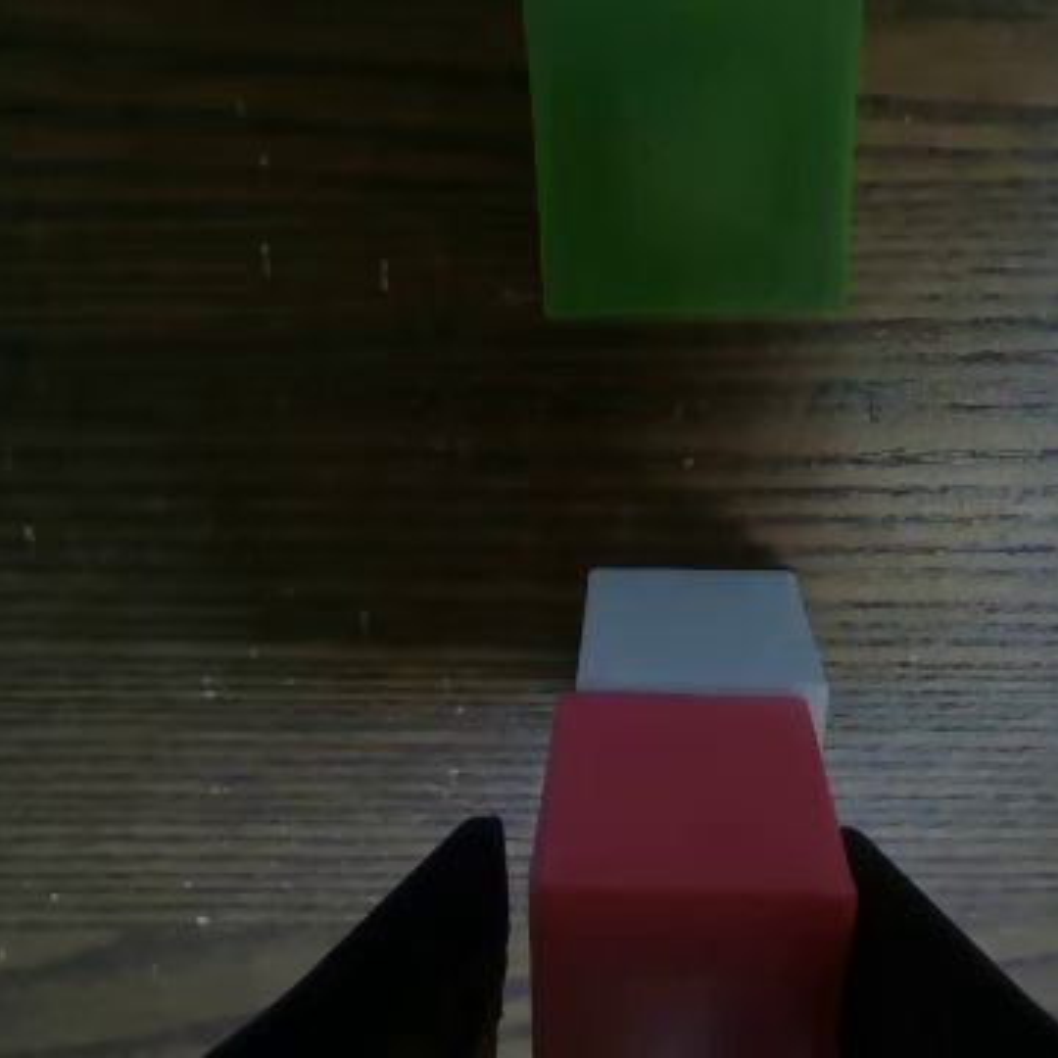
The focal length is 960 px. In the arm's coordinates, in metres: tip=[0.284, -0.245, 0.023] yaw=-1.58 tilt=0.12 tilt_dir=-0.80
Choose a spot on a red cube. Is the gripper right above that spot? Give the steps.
Red cube: pixel (692, 839)
Where the gripper would land: (651, 883)
Offset right in the image ≈ 0.004 m
Offset up in the image ≈ 0.016 m
Image right, in the arm's axes = (cos(yaw), sin(yaw)) = (cos(-1.58), sin(-1.58)) = (-0.009, -1.000)
Image up, in the arm's axes = (-sin(yaw), cos(yaw)) = (1.000, -0.009)
Move = offset right × image right + offset up × image up = 0.004 × (-0.009, -1.000) + 0.016 × (1.000, -0.009) = (0.016, -0.004) m
Goal = tip + move = (0.284, -0.245) + (0.016, -0.004) = (0.300, -0.249) m
Length of the move = √(0.016² + (-0.004)²) = 0.016 m
Lined up (within 0.02 m)? 0.016 < 0.02, so yes
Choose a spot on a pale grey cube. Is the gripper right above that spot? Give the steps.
Pale grey cube: pixel (700, 639)
Where the gripper would land: (651, 883)
Offset right in the image ≈ 0.006 m
Offset up in the image ≈ 0.018 m
Image right, in the arm's axes = (cos(yaw), sin(yaw)) = (cos(-1.58), sin(-1.58)) = (-0.009, -1.000)
Image up, in the arm's axes = (-sin(yaw), cos(yaw)) = (1.000, -0.009)
Move = offset right × image right + offset up × image up = 0.006 × (-0.009, -1.000) + 0.018 × (1.000, -0.009) = (0.018, -0.006) m
Goal = tip + move = (0.284, -0.245) + (0.018, -0.006) = (0.302, -0.251) m
Length of the move = √(0.018² + (-0.006)²) = 0.019 m
Lined up (within 0.02 m)? 0.019 < 0.02, so yes
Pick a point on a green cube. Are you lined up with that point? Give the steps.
Green cube: pixel (695, 148)
Where the gripper would land: (651, 883)
Offset right in the image ≈ 0.004 m
Offset up in the image ≈ 0.069 m
Image right, in the arm's axes = (cos(yaw), sin(yaw)) = (cos(-1.58), sin(-1.58)) = (-0.009, -1.000)
Image up, in the arm's axes = (-sin(yaw), cos(yaw)) = (1.000, -0.009)
Move = offset right × image right + offset up × image up = 0.004 × (-0.009, -1.000) + 0.069 × (1.000, -0.009) = (0.069, -0.005) m
Goal = tip + move = (0.284, -0.245) + (0.069, -0.005) = (0.353, -0.250) m
Length of the move = √(0.069² + (-0.005)²) = 0.069 m
Lined up (within 0.02 m)? 0.069 ≥ 0.02, so no
